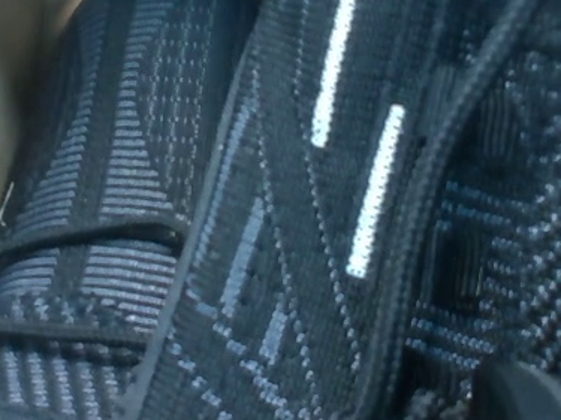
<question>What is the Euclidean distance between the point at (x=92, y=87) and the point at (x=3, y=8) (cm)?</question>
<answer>6.5 cm</answer>
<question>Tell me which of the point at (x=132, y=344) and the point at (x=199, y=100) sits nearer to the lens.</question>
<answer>the point at (x=132, y=344)</answer>
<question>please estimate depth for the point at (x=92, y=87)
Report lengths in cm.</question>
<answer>24.0 cm</answer>
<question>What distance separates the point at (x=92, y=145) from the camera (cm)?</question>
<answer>22.7 cm</answer>
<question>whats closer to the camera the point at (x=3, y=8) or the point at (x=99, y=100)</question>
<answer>the point at (x=99, y=100)</answer>
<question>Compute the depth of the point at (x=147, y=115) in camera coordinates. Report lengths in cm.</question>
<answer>22.8 cm</answer>
